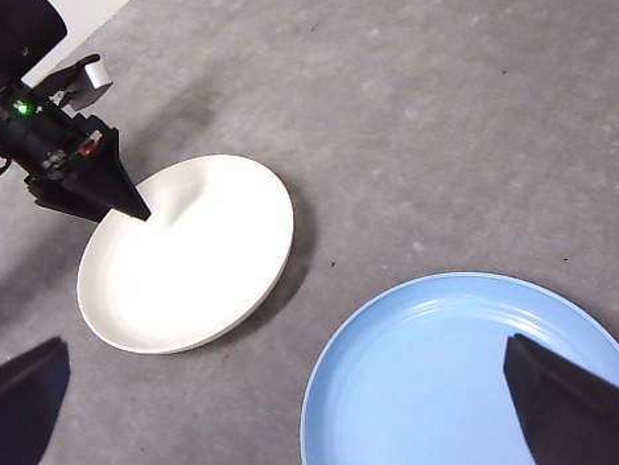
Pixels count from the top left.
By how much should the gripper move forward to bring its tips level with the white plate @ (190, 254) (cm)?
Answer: 37.0 centimetres
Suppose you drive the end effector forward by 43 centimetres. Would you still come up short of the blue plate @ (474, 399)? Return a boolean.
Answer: False
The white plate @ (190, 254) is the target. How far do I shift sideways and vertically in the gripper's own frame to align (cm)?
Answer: Left 8.4 centimetres; down 15.2 centimetres
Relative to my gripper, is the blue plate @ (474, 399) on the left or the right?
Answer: Right
